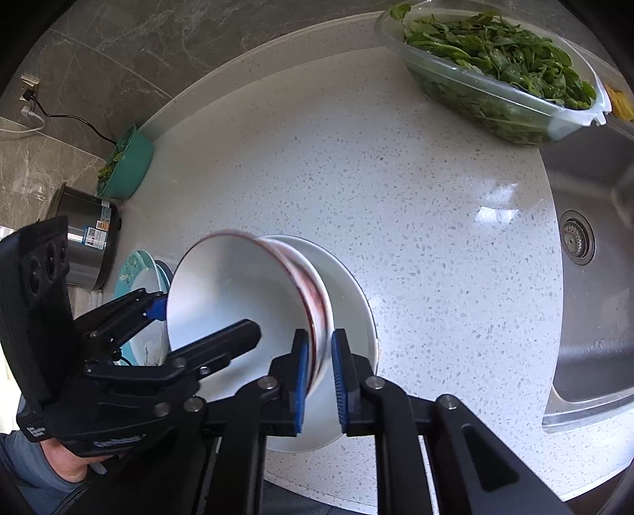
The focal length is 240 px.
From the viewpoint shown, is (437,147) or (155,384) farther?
(437,147)

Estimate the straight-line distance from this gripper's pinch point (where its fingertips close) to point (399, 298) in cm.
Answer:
7.2

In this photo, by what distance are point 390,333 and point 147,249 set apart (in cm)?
39.7

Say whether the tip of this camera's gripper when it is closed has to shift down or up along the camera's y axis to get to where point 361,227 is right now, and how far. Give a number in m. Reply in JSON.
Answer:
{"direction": "up", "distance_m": 0.073}

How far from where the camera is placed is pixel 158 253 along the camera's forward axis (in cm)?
32.2

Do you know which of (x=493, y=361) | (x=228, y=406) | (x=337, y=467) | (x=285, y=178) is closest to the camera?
(x=228, y=406)

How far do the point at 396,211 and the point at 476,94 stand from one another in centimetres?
11.8

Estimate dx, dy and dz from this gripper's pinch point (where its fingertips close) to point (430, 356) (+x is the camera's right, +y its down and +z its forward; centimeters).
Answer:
(7.8, 2.3, 2.2)

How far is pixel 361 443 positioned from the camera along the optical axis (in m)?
0.160

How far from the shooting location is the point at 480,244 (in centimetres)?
14.7

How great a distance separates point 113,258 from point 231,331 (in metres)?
0.529

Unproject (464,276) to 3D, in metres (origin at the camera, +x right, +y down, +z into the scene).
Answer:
(0.104, 0.003, 0.150)

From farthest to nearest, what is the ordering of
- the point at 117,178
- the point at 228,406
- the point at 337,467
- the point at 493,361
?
1. the point at 117,178
2. the point at 337,467
3. the point at 493,361
4. the point at 228,406

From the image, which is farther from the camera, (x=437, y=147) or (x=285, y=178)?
(x=285, y=178)

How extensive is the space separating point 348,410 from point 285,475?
0.201 m

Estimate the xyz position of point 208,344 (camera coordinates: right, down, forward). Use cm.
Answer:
(-5.5, 3.6, 11.0)

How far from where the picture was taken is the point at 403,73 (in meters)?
0.191

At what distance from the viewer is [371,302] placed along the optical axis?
6.95 inches

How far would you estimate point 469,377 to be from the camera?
136 millimetres

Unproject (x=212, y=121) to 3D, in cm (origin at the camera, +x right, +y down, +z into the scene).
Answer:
(-17.9, -25.9, 32.7)

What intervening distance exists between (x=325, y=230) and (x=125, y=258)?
0.462 metres

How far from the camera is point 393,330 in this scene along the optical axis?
166 millimetres

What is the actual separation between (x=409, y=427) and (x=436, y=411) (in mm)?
16

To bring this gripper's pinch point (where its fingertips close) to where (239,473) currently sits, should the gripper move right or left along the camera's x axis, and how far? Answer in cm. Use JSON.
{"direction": "left", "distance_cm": 1.9}

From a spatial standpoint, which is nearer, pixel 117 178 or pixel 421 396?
pixel 421 396

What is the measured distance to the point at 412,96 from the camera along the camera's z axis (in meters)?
0.183

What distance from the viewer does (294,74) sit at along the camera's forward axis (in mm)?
262
